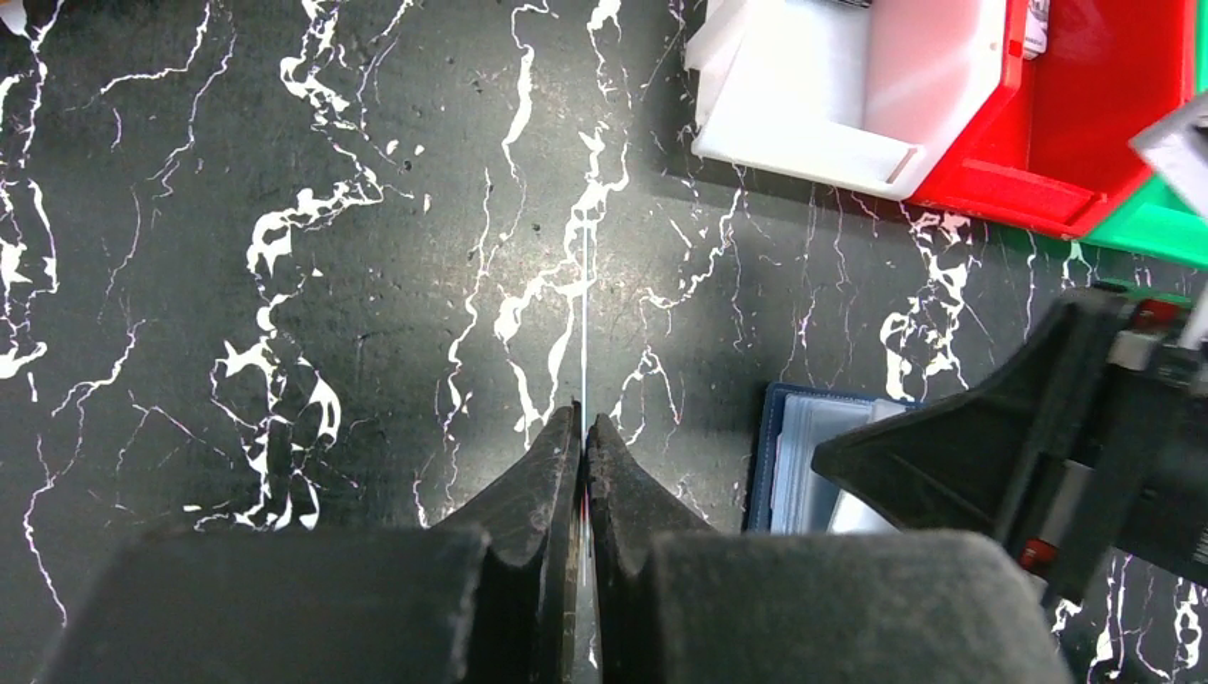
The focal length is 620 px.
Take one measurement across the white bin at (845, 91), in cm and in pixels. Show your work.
Physical span ≈ 12.9 cm
Opposite edges: (697, 99), (985, 99)
Span in the image = 985 - 697 = 288 px
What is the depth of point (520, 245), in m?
0.29
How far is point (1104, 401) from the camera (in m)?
0.17
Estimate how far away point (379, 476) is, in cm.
27.1
